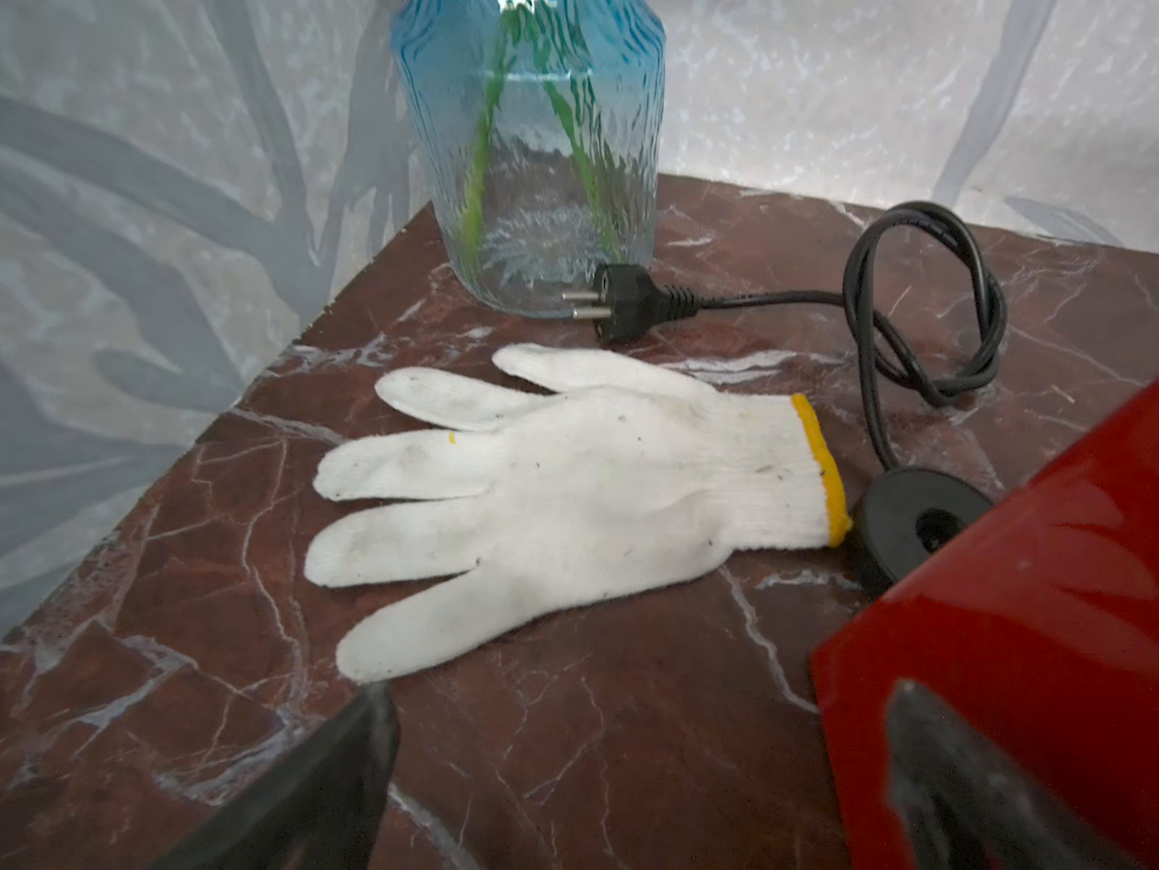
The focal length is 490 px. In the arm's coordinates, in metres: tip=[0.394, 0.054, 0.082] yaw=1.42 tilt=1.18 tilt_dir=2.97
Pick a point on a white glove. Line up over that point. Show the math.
White glove: pixel (572, 497)
Spot straight below the gripper: (629, 771)
Error right in the image ≈ -0.024 m
Error up in the image ≈ 0.085 m
Image right, in the arm's axes = (cos(yaw), sin(yaw)) = (cos(1.42), sin(1.42)) = (0.150, 0.989)
Image up, in the arm's axes = (-sin(yaw), cos(yaw)) = (-0.989, 0.150)
Move = error right · image right + error up · image up = -0.024 · (0.150, 0.989) + 0.085 · (-0.989, 0.150) = (-0.088, -0.011) m
New position = tip + move = (0.394, 0.054) + (-0.088, -0.011) = (0.306, 0.043) m
Length of the move = √((-0.088)² + (-0.011)²) = 0.089 m
Lined up before the move (within 0.02 m)? 0.089 ≥ 0.02, so no
